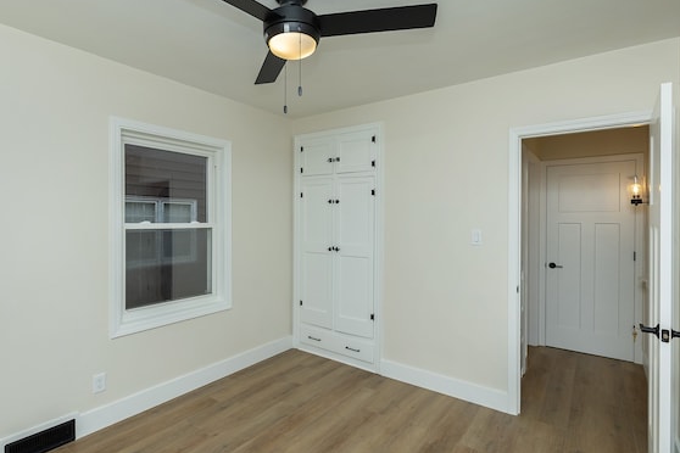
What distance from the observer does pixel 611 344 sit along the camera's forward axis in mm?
3859

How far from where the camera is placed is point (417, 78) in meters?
2.89

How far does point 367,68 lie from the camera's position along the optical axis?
2679mm

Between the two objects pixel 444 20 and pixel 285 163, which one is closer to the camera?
pixel 444 20

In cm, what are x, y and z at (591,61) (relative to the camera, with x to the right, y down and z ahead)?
(169, -111, 253)

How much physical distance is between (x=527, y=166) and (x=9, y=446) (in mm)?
4450

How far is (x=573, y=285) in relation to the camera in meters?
4.07

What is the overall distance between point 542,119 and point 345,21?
181 centimetres

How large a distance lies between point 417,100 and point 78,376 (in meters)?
3.30

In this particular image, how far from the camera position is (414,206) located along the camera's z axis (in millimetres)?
3272

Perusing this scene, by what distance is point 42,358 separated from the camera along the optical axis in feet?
7.35

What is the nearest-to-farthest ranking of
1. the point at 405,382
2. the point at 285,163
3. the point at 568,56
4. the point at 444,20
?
the point at 444,20, the point at 568,56, the point at 405,382, the point at 285,163

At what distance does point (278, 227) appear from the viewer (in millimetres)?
3940

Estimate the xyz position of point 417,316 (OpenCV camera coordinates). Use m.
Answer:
(0.68, 0.79, 3.27)

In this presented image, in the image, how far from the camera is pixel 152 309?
2899 millimetres

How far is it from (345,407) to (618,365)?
2792 millimetres

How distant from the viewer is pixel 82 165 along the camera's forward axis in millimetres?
2421

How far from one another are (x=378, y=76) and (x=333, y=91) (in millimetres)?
486

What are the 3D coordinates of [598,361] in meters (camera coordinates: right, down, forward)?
(2.61, 1.36, 3.78)

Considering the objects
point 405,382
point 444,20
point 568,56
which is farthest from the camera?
point 405,382

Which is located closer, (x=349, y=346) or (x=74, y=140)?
(x=74, y=140)

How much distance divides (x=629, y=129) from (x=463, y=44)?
103 inches

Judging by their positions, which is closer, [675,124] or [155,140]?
[675,124]
